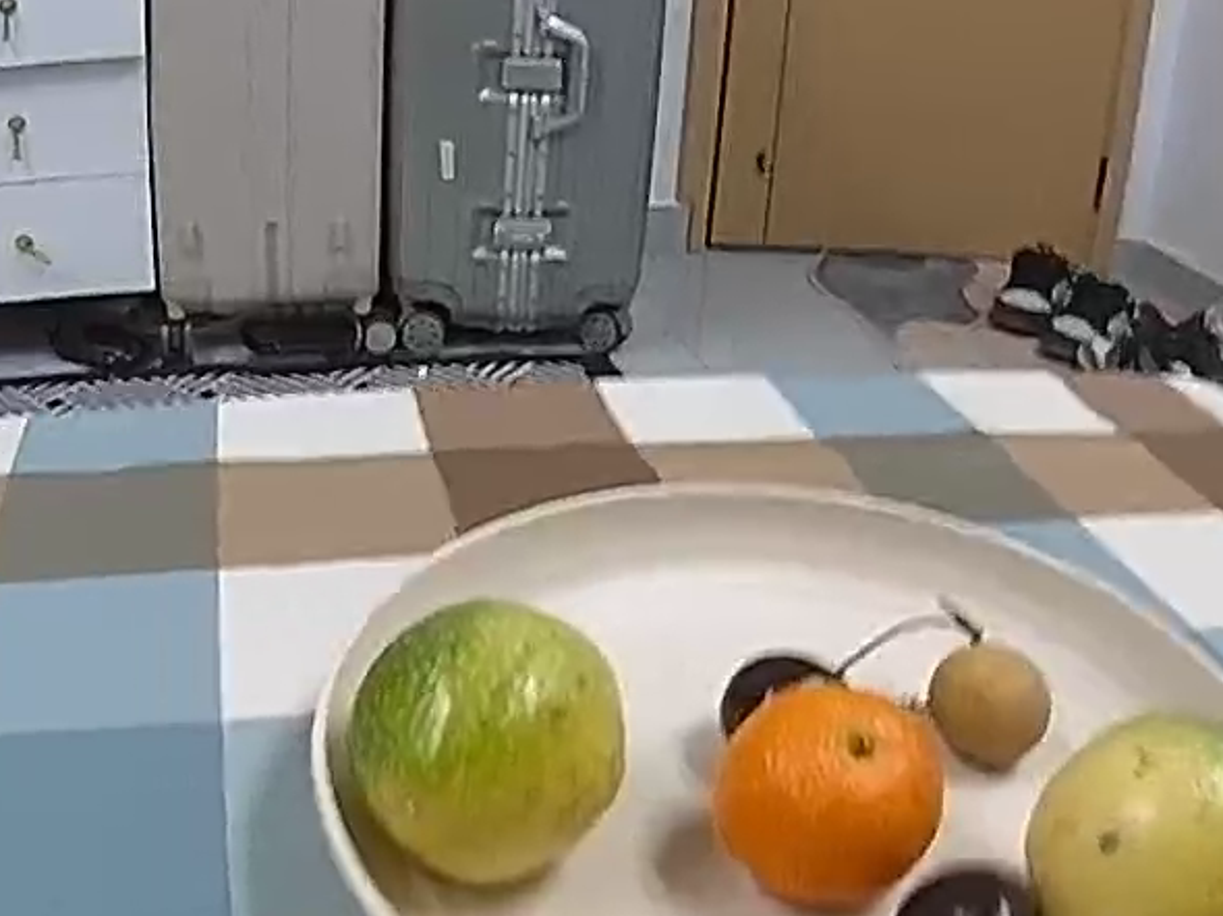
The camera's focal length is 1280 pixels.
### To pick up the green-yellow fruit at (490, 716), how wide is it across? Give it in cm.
around 4.7 centimeters

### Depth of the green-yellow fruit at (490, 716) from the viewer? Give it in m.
around 0.204 meters

